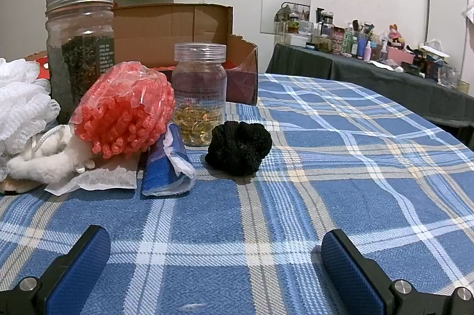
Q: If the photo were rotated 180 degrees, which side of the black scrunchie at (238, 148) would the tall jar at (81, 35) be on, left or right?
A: Right.
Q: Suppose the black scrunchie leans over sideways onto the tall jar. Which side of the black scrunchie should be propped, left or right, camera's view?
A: Left.
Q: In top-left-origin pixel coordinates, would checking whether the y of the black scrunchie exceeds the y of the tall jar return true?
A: Yes.
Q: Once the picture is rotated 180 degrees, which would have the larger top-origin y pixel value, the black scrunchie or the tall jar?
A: The tall jar.
